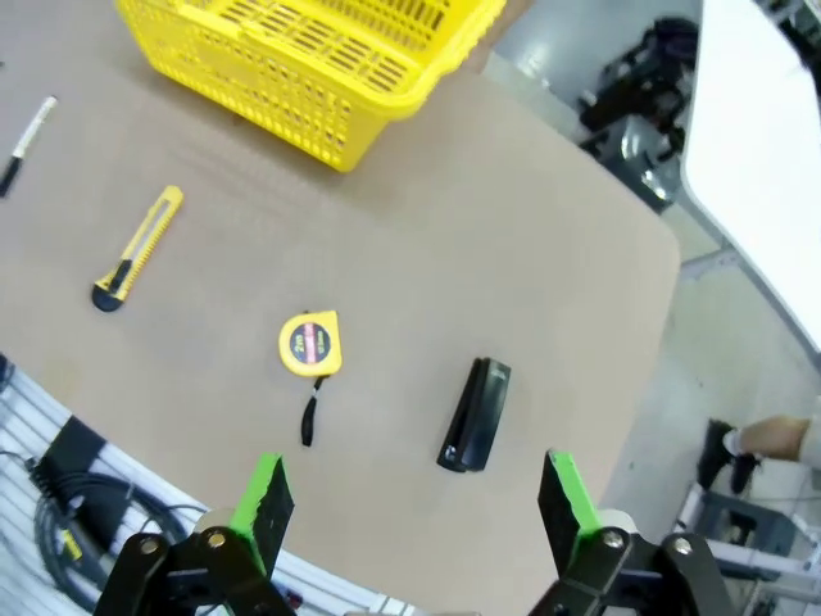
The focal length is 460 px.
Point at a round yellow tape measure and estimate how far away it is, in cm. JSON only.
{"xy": [309, 336], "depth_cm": 42.6}
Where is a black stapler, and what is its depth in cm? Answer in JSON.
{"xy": [466, 448], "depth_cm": 42.0}
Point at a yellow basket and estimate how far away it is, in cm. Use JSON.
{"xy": [321, 71], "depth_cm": 28.3}
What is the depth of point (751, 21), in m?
0.956
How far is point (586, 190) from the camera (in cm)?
57.0
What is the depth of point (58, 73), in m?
0.398
